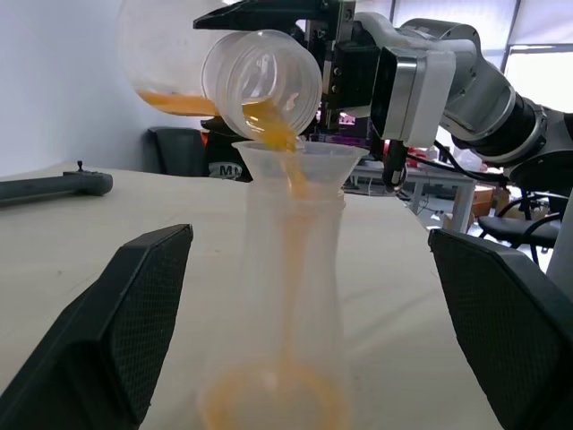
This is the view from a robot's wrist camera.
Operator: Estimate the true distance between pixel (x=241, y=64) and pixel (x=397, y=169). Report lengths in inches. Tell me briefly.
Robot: The straight-line distance between pixel (x=241, y=64) and pixel (x=397, y=169) is 5.5 in.
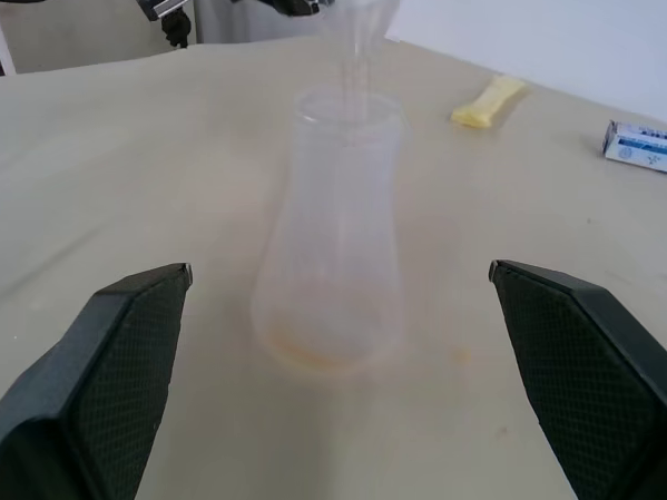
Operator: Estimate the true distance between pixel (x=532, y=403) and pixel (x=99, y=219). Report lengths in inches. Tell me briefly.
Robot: The straight-line distance between pixel (x=532, y=403) and pixel (x=99, y=219) is 12.7 in.
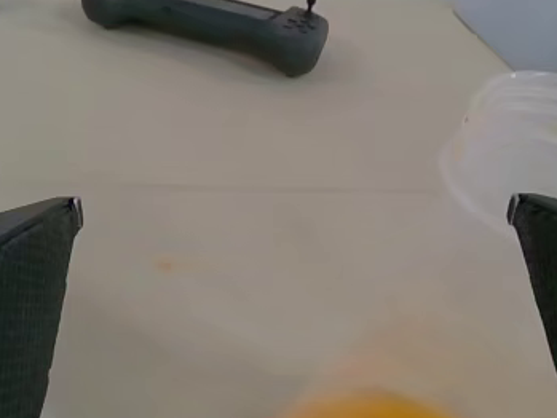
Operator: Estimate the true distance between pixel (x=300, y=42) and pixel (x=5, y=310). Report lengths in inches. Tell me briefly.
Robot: The straight-line distance between pixel (x=300, y=42) and pixel (x=5, y=310) is 19.4 in.
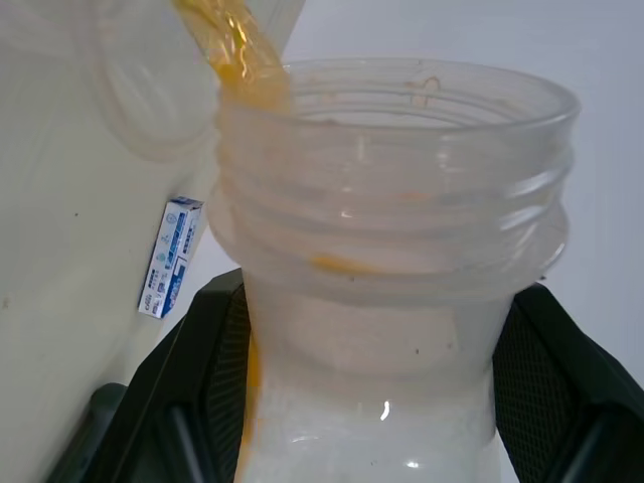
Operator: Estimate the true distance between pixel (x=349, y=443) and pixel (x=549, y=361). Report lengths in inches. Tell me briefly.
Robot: The straight-line distance between pixel (x=349, y=443) and pixel (x=549, y=361) is 1.7 in.
